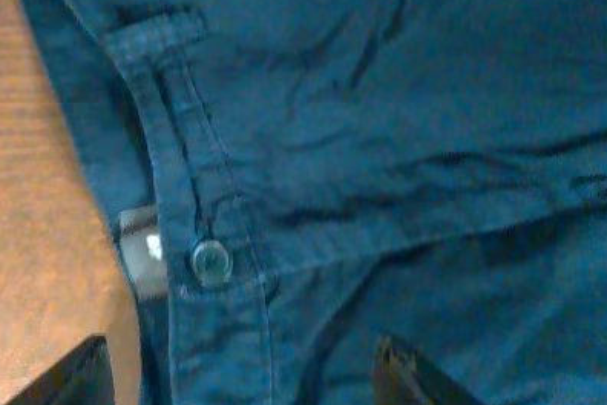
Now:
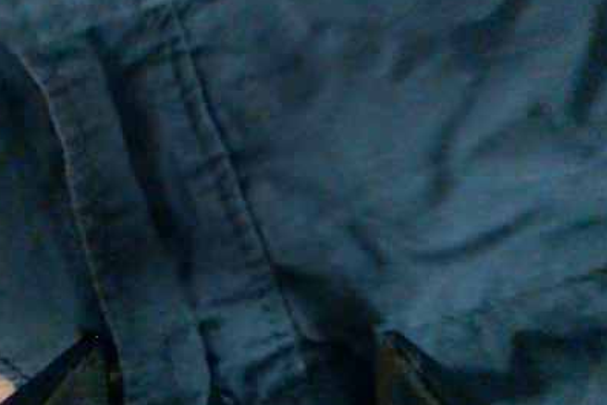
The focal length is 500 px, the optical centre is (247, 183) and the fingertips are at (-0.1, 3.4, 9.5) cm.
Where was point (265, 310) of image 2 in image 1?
[220, 175]
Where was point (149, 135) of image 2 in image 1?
[170, 96]
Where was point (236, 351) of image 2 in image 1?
[206, 194]
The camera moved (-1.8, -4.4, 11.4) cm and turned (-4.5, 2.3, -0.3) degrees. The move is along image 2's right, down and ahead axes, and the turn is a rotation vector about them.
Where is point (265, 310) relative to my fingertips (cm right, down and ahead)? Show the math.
In image 1: (220, 175)
Lens distortion: small
Without the rotation = (220, 175) rotated by (4.5, -2.3, 0.3) degrees = (200, 135)
Parallax in y = 135 − 310 = -175 px
Pixels from centre = 135 − 183 = -48 px
Depth = (focal length × move down − pixels from centre × move ahead) ÷ parallax = (500 × (-4.4) − (-48) × 11.4) ÷ (-175) = (-2200 − (-547.2)) ÷ (-175) = -1652.8 ÷ (-175) = 9.4 cm
Right of the camera = (x − centre x) × depth ÷ focal length = (265 − 247) × 9.4 ÷ 500 = 0.3 cm
Down from the camera = (y − centre y) × depth ÷ focal length = (310 − 183) × 9.4 ÷ 500 = 2.4 cm
From the fingertips = (right, down, depth) − fingertips = (0.3, 2.4, 9.4) − (-0.1, 3.4, 9.5) = (0.4, -1.0, -0.1) cm
Would the fingertips close on that exact spot? yes
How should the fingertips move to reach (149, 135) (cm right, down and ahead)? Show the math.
In image 1: (170, 96)
Lens distortion: small
Without the rotation = (170, 96) rotated by (4.5, -2.3, 0.3) degrees = (148, 54)
Parallax in y = 54 − 135 = -81 px
Pixels from centre = 54 − 183 = -129 px
Depth = (focal length × move down − pixels from centre × move ahead) ÷ parallax = (500 × (-4.4) − (-129) × 11.4) ÷ (-81) = (-2200 − (-1470.6)) ÷ (-81) = -729.4 ÷ (-81) = 9.0 cm
Right of the camera = (x − centre x) × depth ÷ focal length = (149 − 247) × 9.0 ÷ 500 = -1.8 cm
Down from the camera = (y − centre y) × depth ÷ focal length = (135 − 183) × 9.0 ÷ 500 = -0.9 cm
From the fingertips = (right, down, depth) − fingertips = (-1.8, -0.9, 9.0) − (-0.1, 3.4, 9.5) = (-1.7, -4.3, -0.5) cm
Would the fingertips close on that exact spot? no
